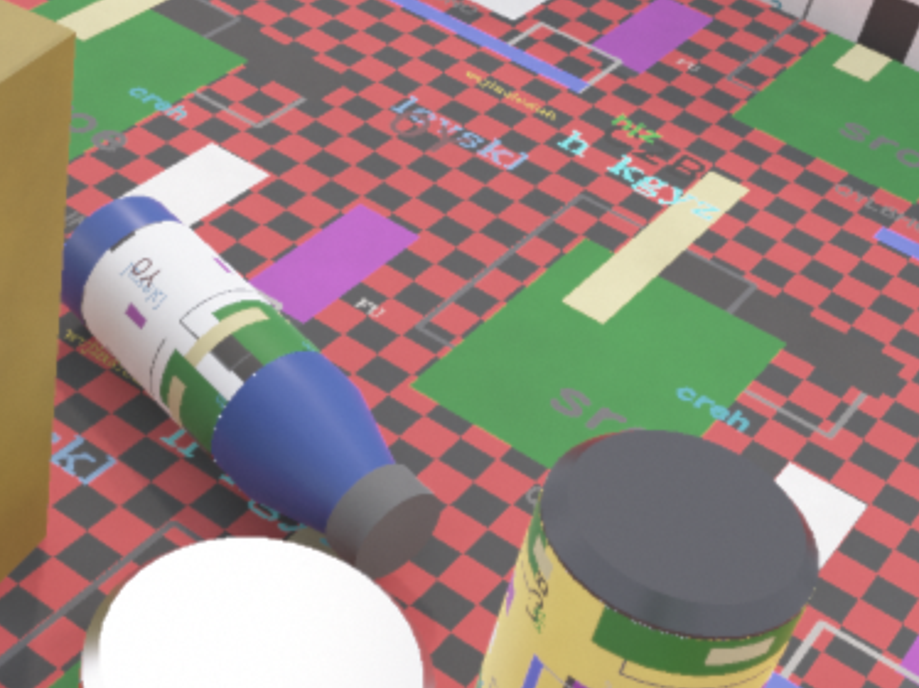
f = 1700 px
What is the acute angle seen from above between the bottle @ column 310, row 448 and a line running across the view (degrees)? 48
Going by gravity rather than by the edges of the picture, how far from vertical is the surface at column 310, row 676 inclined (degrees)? 90
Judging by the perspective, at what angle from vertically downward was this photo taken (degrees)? 52
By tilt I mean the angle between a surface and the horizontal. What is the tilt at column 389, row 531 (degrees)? 89
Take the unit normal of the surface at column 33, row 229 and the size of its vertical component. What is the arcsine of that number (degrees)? 0
